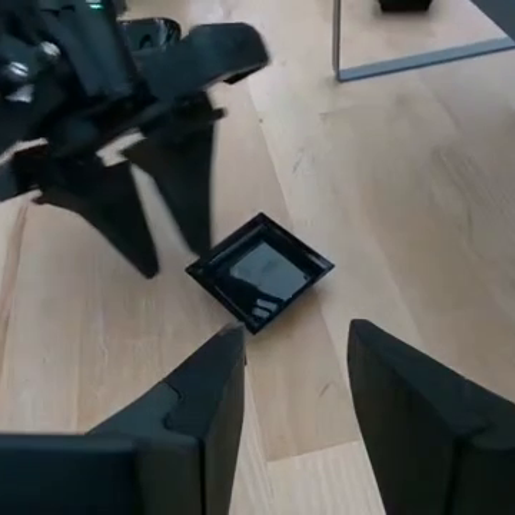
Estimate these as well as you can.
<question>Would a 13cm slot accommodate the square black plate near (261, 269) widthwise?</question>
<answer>Yes.</answer>
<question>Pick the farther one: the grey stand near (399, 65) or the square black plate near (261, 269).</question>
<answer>The grey stand.</answer>
